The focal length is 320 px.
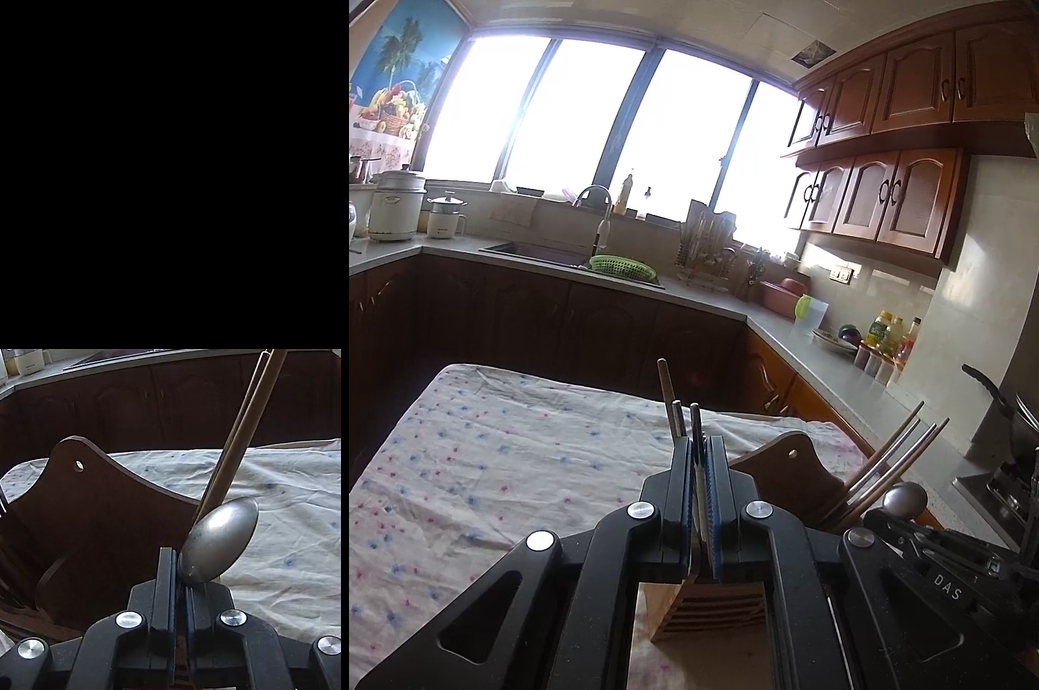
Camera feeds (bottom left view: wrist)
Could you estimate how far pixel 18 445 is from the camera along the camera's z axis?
1.347 metres

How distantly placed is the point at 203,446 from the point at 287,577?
3.368ft

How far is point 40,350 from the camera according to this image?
1349 millimetres

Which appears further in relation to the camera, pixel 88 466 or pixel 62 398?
pixel 62 398

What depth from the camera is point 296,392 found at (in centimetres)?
101.4

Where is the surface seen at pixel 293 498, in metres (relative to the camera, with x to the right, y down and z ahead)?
(0.145, -0.022, 0.352)

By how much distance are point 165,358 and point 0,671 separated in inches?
46.44

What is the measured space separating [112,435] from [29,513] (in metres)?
1.190

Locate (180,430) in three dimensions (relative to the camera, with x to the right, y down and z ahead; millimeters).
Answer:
(39, -352, 1222)

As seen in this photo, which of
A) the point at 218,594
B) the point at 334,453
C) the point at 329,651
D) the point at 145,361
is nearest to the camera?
the point at 329,651

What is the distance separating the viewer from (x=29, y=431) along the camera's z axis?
139.2 centimetres

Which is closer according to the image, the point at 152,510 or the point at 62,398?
the point at 152,510

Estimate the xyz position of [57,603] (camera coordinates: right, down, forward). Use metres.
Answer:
(-0.054, 0.042, 0.143)

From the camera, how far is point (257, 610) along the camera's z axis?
0.833 feet

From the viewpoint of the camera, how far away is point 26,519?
18.8 centimetres

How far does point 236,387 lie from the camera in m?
1.065

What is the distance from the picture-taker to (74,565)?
0.155 metres

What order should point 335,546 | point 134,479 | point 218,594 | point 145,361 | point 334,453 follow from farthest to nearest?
point 145,361 > point 334,453 > point 335,546 > point 134,479 > point 218,594

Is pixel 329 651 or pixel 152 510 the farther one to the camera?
pixel 152 510

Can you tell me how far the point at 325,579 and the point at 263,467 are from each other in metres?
0.199

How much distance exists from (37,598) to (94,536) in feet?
0.164

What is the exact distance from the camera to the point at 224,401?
110.8 cm

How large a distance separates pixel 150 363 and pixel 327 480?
93.9cm
